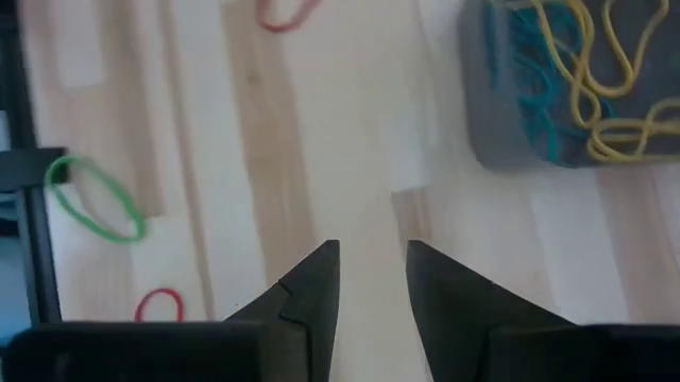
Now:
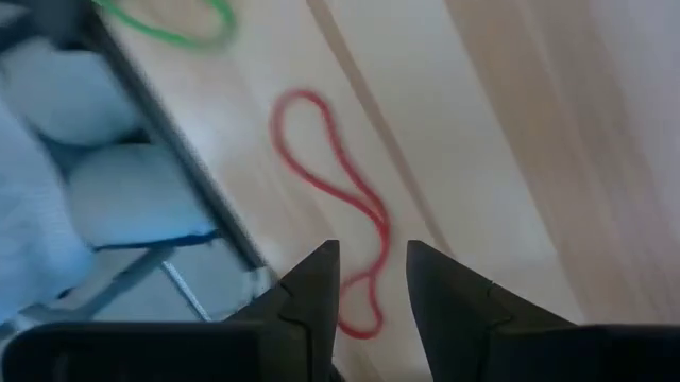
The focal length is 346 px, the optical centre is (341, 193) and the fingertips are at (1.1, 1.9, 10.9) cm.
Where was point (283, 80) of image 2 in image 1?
[158, 278]
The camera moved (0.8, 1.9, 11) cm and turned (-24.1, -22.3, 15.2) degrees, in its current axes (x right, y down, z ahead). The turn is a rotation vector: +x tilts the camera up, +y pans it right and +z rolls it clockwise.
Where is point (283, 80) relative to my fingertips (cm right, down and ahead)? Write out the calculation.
Same point in image 1: (158, 278)
Lens distortion: small
Without the rotation = (158, 278) rotated by (24.1, 22.3, -15.2) degrees = (316, 151)
Disparity in y = 151 - 80 = 71 px
Pixels from centre = 151 - 193 = -42 px
Depth = (focal length * move down - pixels from centre * move ahead) / disparity = (346 * 1.9 - (-42) * 11) / 71 = (657.4 - (-462)) / 71 = 1119.4 / 71 = 15.8 cm
Right of the camera = (x - centre x) * depth / focal length = (283 - 341) * 15.8 / 346 = -2.6 cm
Down from the camera = (y - centre y) * depth / focal length = (80 - 193) * 15.8 / 346 = -5.2 cm
Offset = (right, down, depth) - fingertips = (-2.6, -5.2, 15.8) - (1.1, 1.9, 10.9) = (-3.7, -7.1, 4.9) cm
Between the fingers? no
